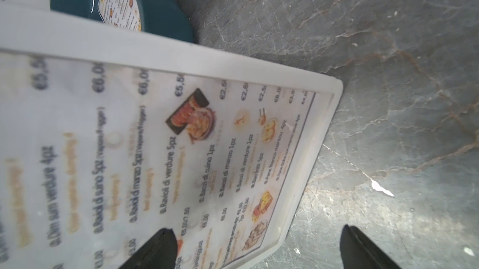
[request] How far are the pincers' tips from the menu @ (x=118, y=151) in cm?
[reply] 7 cm.
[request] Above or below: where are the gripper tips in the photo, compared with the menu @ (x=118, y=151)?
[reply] Below.
